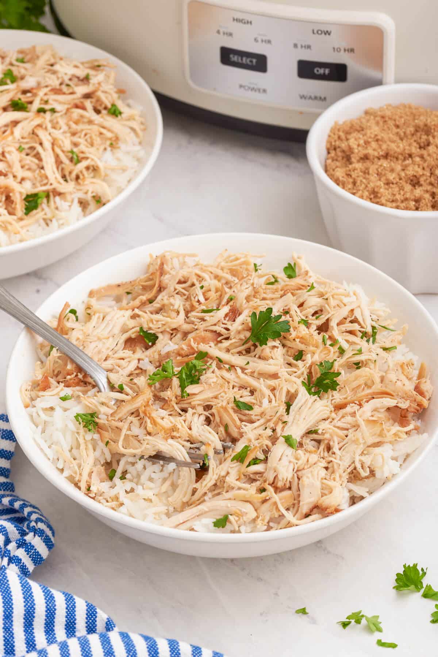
Next, the distance between the black button at column 322, row 71 and the shredded chicken on rice at column 228, row 393. In cm, please. Roughly is fine. Return JSON. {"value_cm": 24}
Which one is closer to the lens, the black button at column 322, row 71 or the shredded chicken on rice at column 228, row 393, in this image? Return JSON. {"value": "shredded chicken on rice"}
Which is further into the scene, the surface at column 207, row 468 or the surface at column 410, row 40? Return JSON. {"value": "surface at column 410, row 40"}
What's the 3D distance the chopped parsley at column 266, row 327 to the surface at column 435, row 518? In cm, please. Roughly is fine. Return JSON. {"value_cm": 12}
Tell me how far into the scene the surface at column 244, row 21 sits, measured from the camera. In cm, please. Roughly is fine. Return JSON. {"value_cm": 67}
